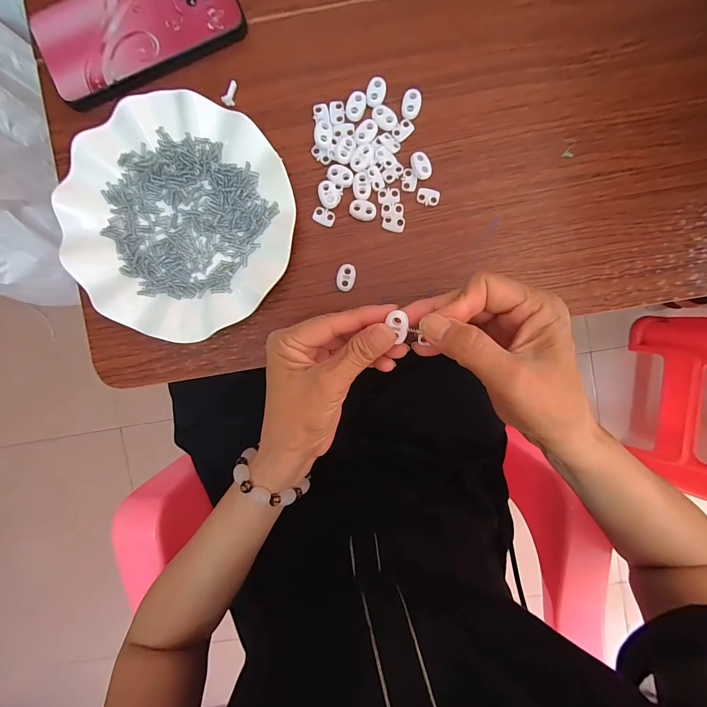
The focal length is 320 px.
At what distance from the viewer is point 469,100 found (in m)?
0.276

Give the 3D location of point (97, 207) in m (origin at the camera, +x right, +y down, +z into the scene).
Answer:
(-0.211, -0.120, 0.266)

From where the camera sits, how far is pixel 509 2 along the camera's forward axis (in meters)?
0.269

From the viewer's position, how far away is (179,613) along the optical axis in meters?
0.247

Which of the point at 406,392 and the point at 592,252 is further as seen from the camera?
the point at 406,392

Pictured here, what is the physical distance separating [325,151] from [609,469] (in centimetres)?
31.5

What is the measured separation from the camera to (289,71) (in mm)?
281

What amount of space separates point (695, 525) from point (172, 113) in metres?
0.525

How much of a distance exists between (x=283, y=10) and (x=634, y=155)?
1.057ft

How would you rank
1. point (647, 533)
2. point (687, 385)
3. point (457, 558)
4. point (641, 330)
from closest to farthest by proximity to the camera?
point (647, 533) → point (457, 558) → point (687, 385) → point (641, 330)

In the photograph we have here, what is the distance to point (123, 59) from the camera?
267 mm

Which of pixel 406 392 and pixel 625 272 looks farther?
pixel 406 392

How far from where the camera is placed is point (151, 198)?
0.275m

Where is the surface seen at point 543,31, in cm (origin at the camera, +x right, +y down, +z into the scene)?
(15.9, -26.9, 27.0)

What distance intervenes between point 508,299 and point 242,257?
209 millimetres

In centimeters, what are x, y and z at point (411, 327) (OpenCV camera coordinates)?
(3.8, -1.7, 21.4)

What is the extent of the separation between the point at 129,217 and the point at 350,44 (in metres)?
0.241

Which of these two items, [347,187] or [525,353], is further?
[347,187]

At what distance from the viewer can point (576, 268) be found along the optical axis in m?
0.277

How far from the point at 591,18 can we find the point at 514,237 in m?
0.191

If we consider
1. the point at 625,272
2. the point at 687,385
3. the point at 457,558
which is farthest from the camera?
the point at 687,385

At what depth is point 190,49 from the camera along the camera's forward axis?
26.7 cm

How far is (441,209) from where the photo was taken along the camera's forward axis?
0.276 m
